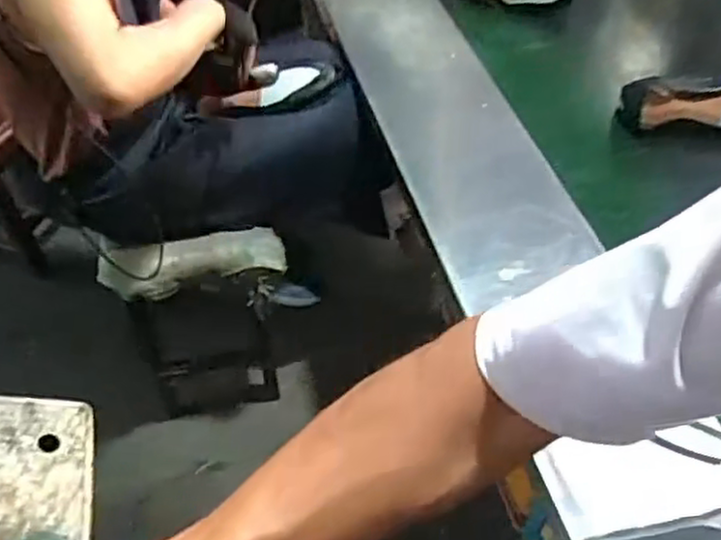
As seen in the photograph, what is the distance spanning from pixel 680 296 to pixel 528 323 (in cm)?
7.3

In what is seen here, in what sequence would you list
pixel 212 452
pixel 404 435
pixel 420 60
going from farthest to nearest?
pixel 212 452
pixel 420 60
pixel 404 435

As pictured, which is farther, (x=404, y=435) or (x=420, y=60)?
(x=420, y=60)

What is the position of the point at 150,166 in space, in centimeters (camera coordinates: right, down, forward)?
(-37.7, -18.4, 131.4)

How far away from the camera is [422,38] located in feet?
4.794

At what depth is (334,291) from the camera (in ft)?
5.241

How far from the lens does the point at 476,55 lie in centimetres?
143.5

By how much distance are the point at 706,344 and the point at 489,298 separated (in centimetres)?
64.4

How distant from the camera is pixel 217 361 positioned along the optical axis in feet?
5.339

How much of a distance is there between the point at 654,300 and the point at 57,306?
1587 millimetres

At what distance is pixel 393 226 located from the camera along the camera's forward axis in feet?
5.070

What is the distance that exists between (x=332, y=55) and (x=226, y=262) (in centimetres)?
43.2

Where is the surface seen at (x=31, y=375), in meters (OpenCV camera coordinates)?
(-0.745, 0.240, 1.627)

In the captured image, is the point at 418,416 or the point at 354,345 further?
the point at 354,345

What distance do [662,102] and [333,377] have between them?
0.911 m

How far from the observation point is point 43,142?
115.9 centimetres

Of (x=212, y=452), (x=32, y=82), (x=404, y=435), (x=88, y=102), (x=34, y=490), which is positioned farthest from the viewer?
(x=212, y=452)

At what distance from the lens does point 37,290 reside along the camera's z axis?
166.7 centimetres

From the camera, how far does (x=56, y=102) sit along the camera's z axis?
3.603 feet

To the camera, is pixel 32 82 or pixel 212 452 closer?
pixel 32 82

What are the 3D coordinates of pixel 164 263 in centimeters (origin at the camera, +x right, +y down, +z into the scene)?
(-33.8, -1.0, 125.1)

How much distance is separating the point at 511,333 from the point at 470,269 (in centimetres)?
61.5

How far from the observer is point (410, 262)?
5.243 ft
